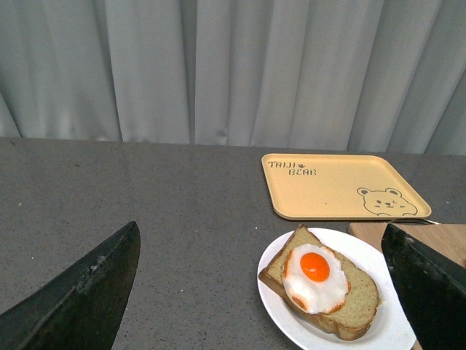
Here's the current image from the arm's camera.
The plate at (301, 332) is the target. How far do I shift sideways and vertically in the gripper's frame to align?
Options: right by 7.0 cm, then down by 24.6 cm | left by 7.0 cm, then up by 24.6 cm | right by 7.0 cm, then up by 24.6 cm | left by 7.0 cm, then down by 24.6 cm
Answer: right by 7.0 cm, then down by 24.6 cm
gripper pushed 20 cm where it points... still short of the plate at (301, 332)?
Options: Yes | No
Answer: No
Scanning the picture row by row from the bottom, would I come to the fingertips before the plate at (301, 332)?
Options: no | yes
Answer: no
